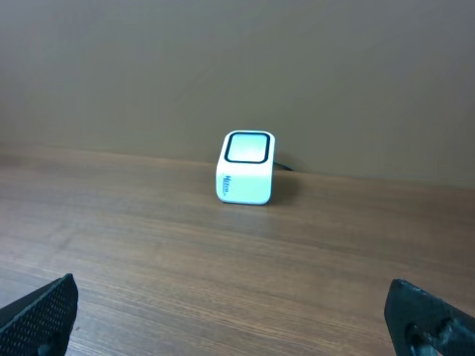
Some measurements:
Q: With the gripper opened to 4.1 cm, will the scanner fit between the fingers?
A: Nope
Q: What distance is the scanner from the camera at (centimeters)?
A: Approx. 51.6 cm
